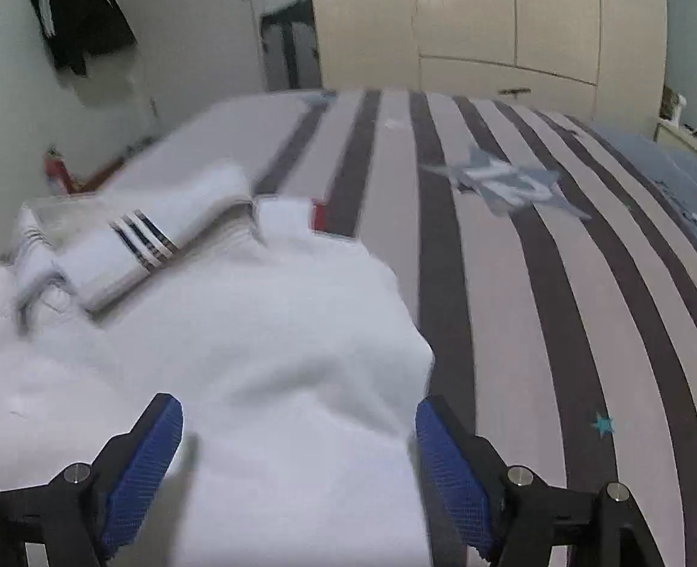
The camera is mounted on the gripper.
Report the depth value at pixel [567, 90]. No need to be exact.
approx. 124 centimeters
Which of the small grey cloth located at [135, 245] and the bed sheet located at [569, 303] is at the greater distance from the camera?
the bed sheet
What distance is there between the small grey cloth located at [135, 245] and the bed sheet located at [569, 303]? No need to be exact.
approx. 33 centimeters
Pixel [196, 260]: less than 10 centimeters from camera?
no
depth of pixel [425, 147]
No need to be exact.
approx. 55 centimeters
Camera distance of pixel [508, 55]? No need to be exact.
approx. 122 centimeters
